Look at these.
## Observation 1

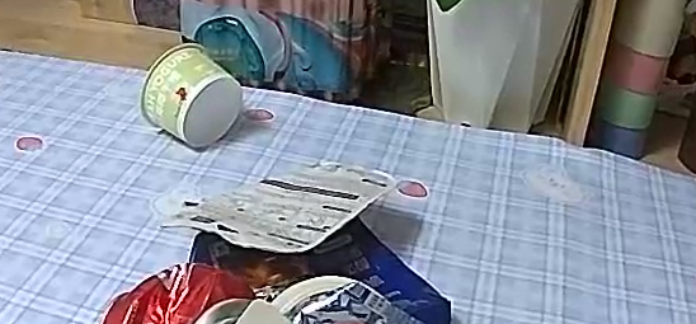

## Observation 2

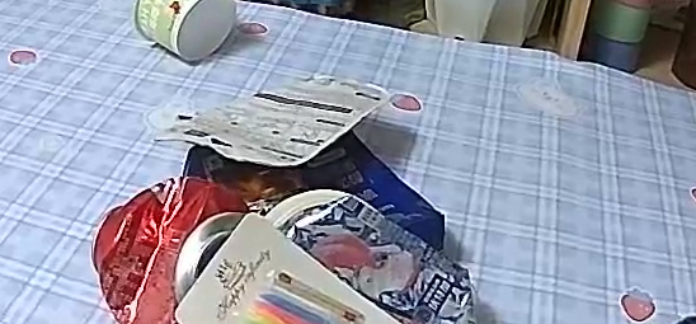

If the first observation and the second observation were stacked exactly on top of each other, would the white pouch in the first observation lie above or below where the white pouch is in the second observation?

below

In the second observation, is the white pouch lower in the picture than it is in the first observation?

no

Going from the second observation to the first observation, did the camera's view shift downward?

no

